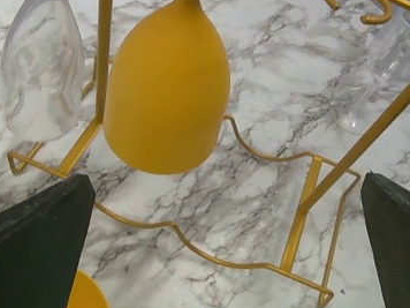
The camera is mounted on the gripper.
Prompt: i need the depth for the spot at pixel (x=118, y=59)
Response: ~0.276 metres

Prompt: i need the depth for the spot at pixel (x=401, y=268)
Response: ~0.112 metres

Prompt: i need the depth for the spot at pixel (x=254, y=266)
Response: ~0.439 metres

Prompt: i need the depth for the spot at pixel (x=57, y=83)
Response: ~0.304 metres

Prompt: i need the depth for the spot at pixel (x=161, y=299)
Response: ~0.441 metres

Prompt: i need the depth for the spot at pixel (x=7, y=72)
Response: ~0.303 metres

